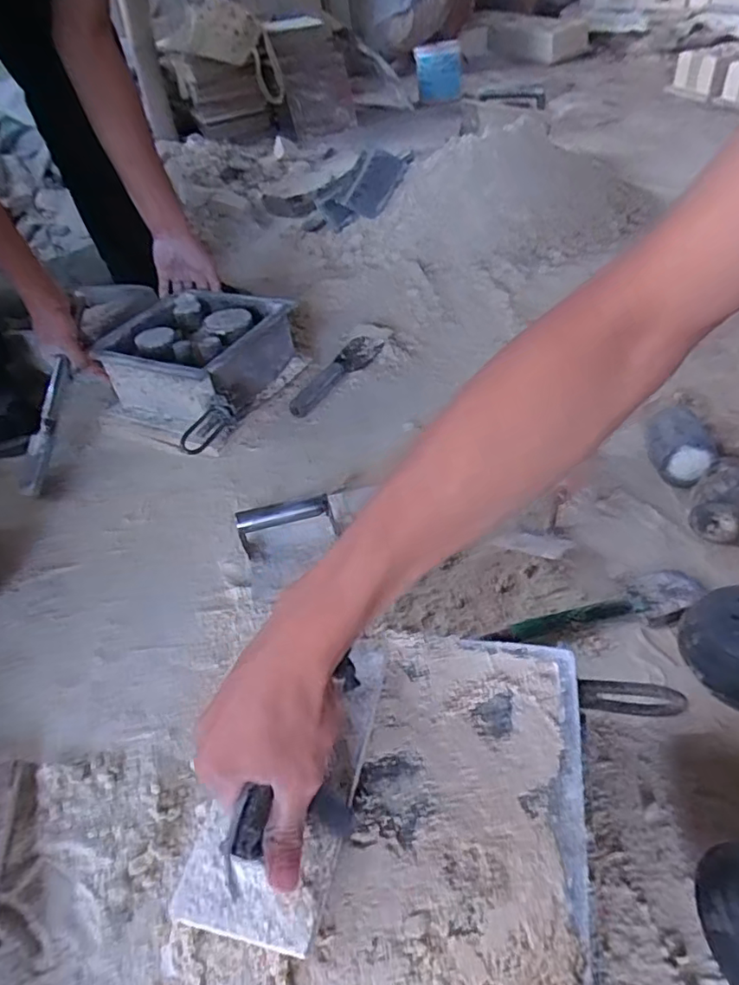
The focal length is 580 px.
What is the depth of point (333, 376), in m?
0.950
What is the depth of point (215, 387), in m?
0.844
